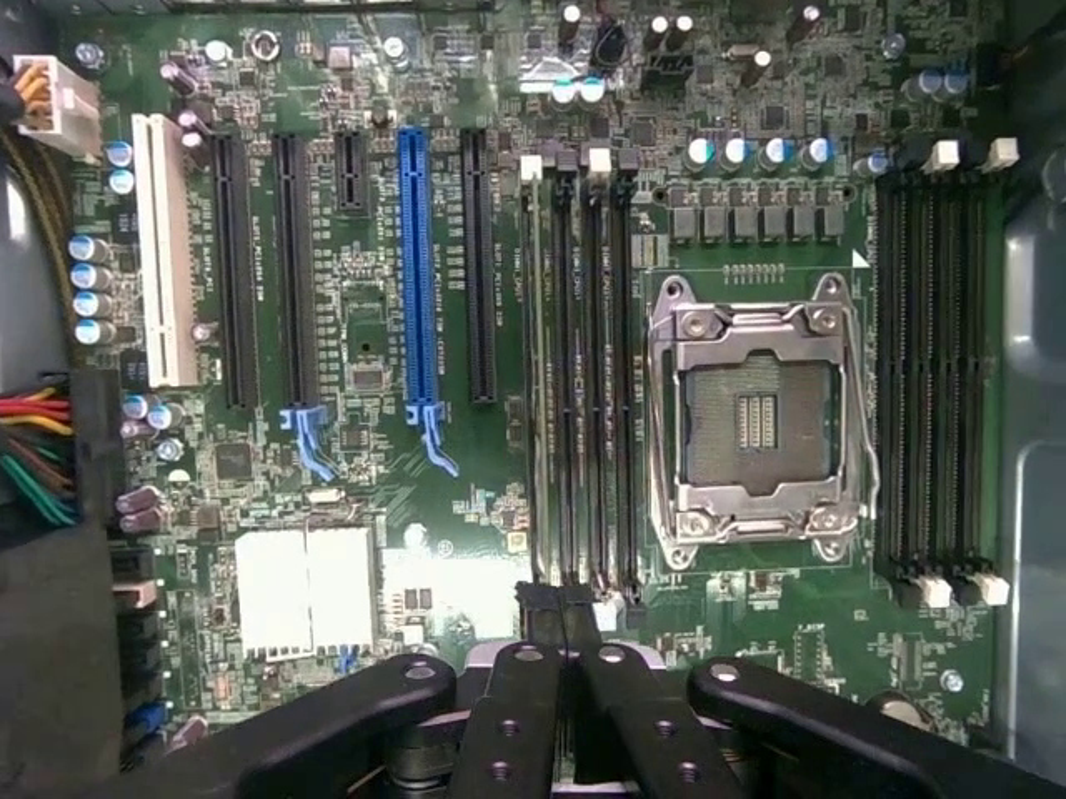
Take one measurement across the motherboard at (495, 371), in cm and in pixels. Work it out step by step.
Physical size ≈ 30.8 cm
Opposite edges: (120, 371), (998, 371)
Size in pixels = 998 - 120 = 878 px
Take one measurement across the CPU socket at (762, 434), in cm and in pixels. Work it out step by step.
Physical size ≈ 8.3 cm
Opposite edges: (760, 305), (765, 540)
Size in pixels = sqrt((765 - 760)^2 + (540 - 305)^2) = 235 px
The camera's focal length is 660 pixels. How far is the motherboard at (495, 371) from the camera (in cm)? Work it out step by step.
Distance from the camera = focal length * physical size / size in pixels = 660 * 30.8 / 878 = 23.2 cm
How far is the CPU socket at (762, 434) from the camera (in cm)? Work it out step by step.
Distance from the camera = focal length * physical size / size in pixels = 660 * 8.3 / 235 = 23.3 cm
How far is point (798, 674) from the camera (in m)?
0.240
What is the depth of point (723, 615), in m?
0.237
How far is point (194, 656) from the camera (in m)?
0.231
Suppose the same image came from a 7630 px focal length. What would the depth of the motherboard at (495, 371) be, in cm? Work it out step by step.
Distance from the camera = focal length * physical size / size in pixels = 7630 * 30.8 / 878 = 267.7 cm
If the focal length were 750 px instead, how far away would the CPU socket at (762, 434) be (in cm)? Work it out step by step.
Distance from the camera = focal length * physical size / size in pixels = 750 * 8.3 / 235 = 26.5 cm
